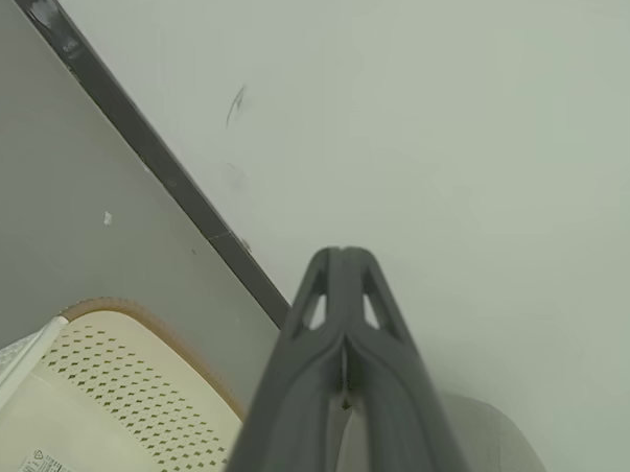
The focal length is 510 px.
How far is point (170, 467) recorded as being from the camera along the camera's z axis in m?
0.566

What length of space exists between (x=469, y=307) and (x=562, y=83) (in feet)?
1.117

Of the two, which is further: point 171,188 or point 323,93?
point 171,188

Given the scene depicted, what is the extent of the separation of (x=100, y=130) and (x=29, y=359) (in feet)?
1.138

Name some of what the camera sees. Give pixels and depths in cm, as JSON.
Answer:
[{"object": "white wall", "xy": [623, 91], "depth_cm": 46.9}]

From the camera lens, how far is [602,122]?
49.6cm

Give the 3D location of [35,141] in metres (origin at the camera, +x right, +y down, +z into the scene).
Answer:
(-0.300, -0.102, 0.555)

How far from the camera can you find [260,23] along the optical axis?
525 millimetres

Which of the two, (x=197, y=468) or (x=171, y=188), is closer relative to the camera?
(x=197, y=468)

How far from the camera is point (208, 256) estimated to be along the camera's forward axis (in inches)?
28.98

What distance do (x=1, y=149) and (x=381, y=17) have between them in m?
0.406

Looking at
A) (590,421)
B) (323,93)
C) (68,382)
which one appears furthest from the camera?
(590,421)

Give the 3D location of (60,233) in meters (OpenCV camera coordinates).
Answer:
(-0.270, -0.003, 0.558)

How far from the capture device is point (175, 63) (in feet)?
1.911

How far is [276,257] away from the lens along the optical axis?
742 mm

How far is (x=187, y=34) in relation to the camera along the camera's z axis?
0.555m

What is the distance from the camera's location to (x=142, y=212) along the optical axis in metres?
0.656

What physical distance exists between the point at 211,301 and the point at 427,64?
0.426 m
